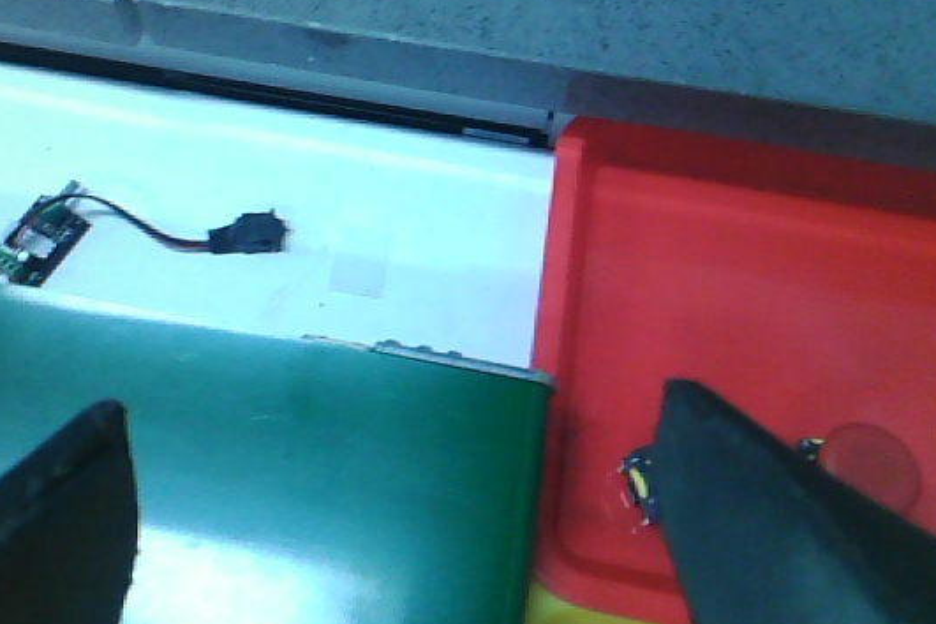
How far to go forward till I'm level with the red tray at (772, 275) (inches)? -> about 12.8 inches
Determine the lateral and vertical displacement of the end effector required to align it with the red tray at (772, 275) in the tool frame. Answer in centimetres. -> right 19.9 centimetres, down 11.8 centimetres
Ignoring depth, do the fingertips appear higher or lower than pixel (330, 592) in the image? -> higher
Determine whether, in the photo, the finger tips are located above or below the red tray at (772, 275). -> below
